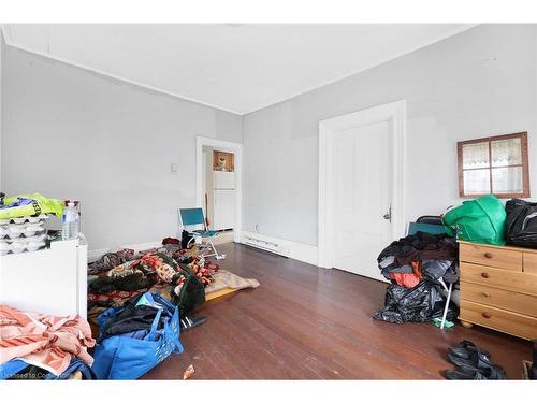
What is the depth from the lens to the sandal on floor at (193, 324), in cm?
192.0
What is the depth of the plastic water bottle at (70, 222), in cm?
151.1
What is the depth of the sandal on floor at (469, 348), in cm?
154.5
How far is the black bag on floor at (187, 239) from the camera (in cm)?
380.3
